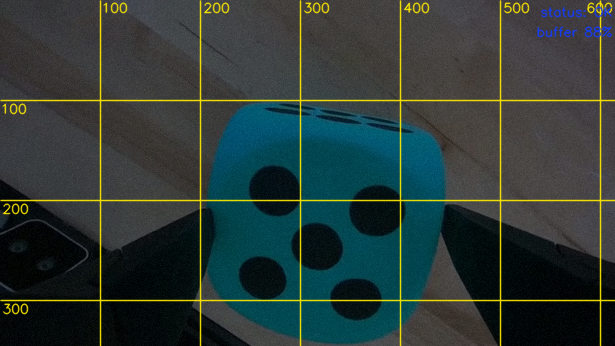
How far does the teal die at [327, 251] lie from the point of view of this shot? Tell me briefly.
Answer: Depth: 4.2 in.
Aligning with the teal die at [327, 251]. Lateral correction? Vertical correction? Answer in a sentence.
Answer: The offset is 0.1 in left and 0.3 in down.
